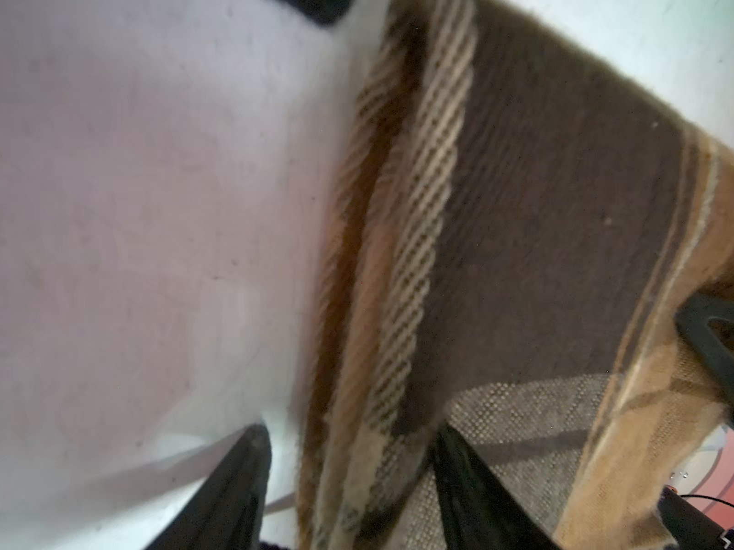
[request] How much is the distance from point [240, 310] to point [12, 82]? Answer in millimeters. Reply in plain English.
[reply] In the real scene, point [240, 310] and point [12, 82] are separated by 55 mm, point to point.
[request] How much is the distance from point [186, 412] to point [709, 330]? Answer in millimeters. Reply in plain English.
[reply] In the real scene, point [186, 412] and point [709, 330] are separated by 238 mm, point to point.
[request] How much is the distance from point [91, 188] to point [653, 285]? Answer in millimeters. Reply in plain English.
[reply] In the real scene, point [91, 188] and point [653, 285] are separated by 172 mm, point to point.
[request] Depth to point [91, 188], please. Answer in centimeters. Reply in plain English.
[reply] Looking through the camera, point [91, 188] is about 5.4 cm away.
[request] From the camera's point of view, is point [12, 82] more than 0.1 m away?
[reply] No.
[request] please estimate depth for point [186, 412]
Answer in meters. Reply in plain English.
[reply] From the lens, point [186, 412] is about 0.079 m away.
